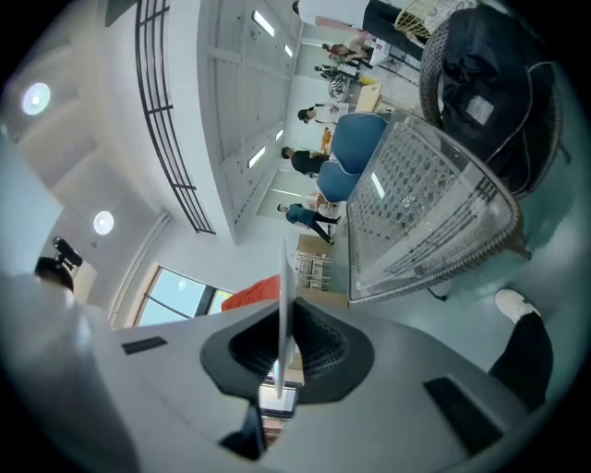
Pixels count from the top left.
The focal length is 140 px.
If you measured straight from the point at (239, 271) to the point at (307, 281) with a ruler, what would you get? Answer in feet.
About 5.6 ft
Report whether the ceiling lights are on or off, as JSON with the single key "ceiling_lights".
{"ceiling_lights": "on"}
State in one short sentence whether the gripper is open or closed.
The gripper looks closed, with its jaws together in the middle.
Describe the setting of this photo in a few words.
A large indoor room with people and wicker furniture
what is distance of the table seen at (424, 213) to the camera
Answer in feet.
About 0.9 ft
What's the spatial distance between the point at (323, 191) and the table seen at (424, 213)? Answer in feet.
About 3.8 ft
